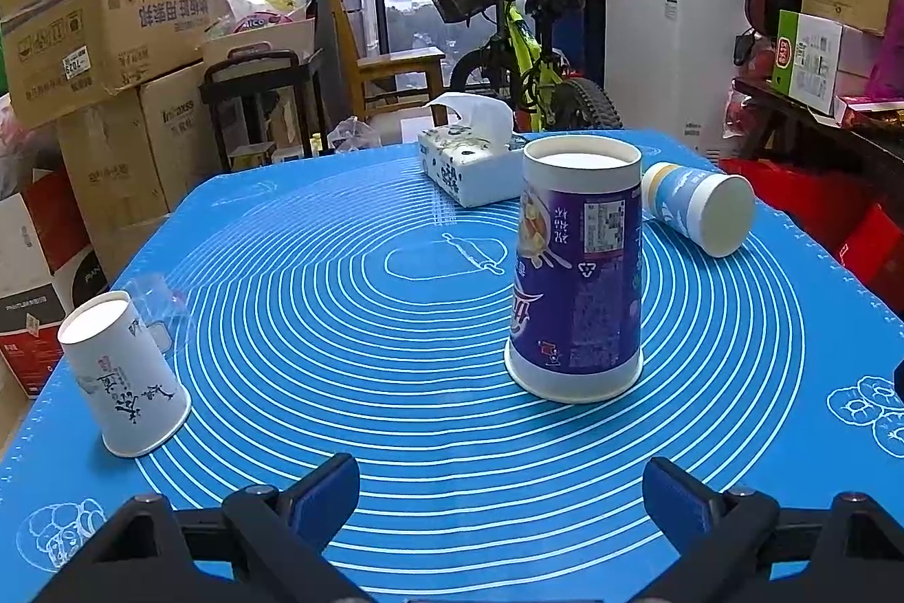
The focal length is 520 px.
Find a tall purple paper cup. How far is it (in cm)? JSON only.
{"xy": [577, 275], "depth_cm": 22.7}
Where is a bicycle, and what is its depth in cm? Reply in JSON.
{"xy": [538, 62], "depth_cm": 105.2}
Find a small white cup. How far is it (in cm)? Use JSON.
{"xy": [122, 372], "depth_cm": 21.4}
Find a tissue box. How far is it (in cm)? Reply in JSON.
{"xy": [473, 163], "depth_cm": 43.7}
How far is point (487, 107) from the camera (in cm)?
43.8
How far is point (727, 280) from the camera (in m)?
0.36
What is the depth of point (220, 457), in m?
0.24
